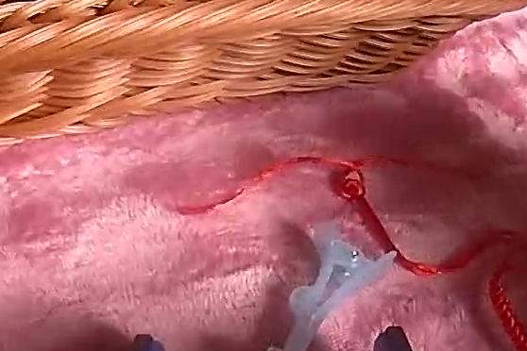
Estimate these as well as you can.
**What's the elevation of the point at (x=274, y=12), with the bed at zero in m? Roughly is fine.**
0.06

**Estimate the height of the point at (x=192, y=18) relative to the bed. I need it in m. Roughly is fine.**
0.06

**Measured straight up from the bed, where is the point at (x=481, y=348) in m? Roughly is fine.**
0.00

